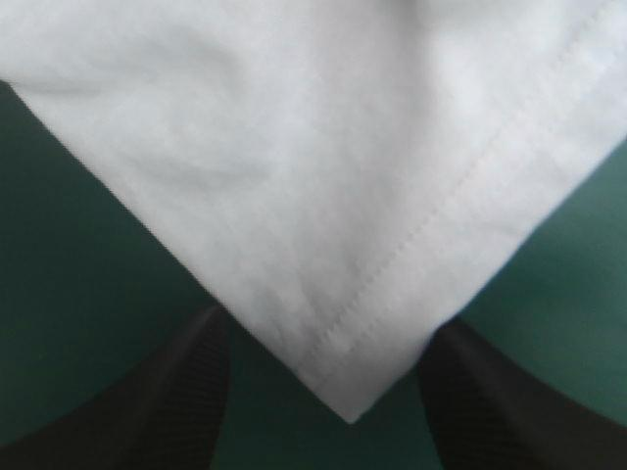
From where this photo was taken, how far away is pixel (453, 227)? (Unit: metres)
about 0.104 meters
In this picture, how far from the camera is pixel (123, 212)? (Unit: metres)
about 0.120 meters
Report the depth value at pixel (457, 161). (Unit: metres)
about 0.102 meters
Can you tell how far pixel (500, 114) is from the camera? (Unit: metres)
about 0.100 meters
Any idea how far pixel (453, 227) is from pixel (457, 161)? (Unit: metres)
about 0.014 meters
